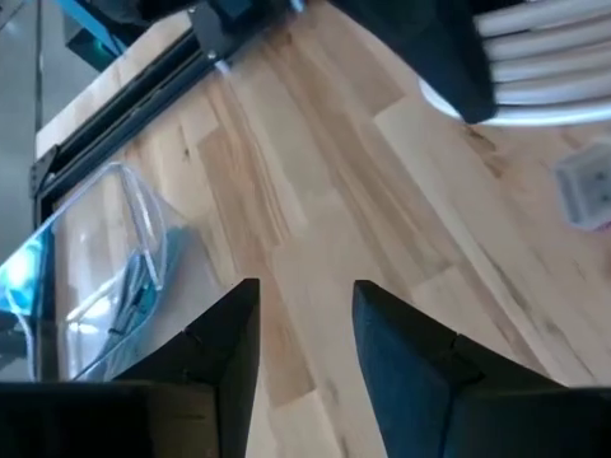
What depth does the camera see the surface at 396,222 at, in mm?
approx. 312 mm
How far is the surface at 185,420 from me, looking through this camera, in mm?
approx. 40 mm
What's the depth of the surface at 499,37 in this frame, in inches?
approx. 4.7 in
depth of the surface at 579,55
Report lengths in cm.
approx. 10.5 cm
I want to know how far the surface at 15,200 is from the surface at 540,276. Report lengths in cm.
approx. 300.6 cm
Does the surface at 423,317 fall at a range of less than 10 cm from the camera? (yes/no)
yes
